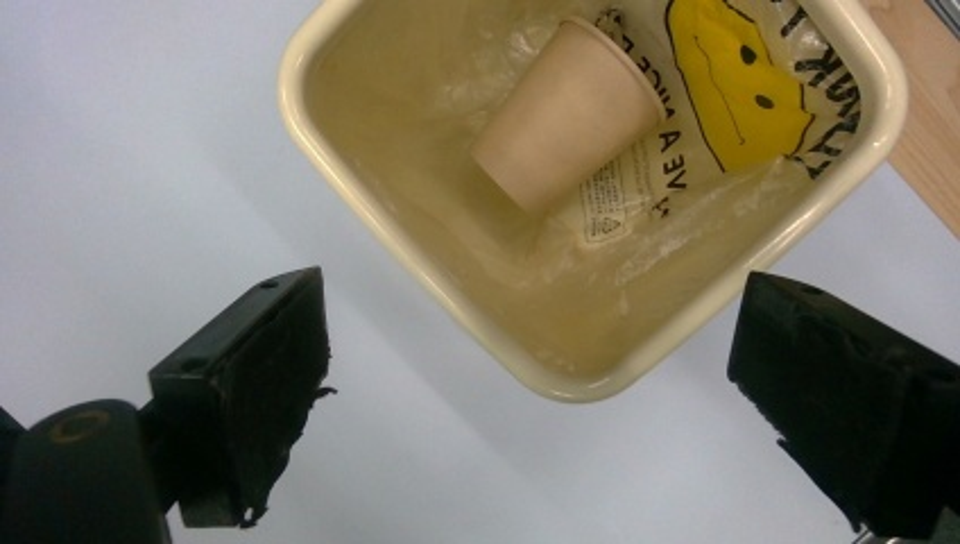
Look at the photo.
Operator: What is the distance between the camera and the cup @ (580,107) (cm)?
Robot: 22.8
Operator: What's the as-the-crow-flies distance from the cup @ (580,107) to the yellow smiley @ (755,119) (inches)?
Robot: 3.0
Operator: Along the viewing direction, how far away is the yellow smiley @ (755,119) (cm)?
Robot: 21.2
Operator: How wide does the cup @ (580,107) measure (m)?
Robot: 0.080
